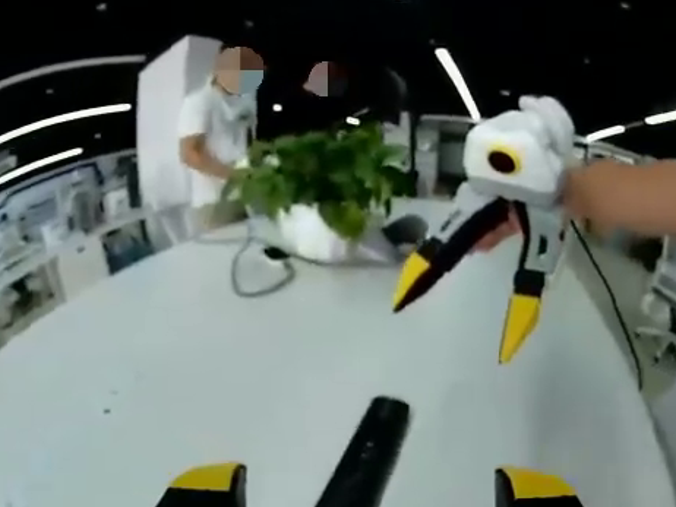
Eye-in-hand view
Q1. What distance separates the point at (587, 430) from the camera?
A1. 0.188 m

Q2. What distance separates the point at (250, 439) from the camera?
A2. 0.237 m

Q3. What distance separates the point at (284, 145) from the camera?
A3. 0.590 m

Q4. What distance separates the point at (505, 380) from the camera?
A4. 0.279 m

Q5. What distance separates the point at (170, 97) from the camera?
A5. 1.967 m

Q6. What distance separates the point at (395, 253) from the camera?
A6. 0.600 m

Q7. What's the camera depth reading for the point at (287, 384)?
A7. 0.307 m

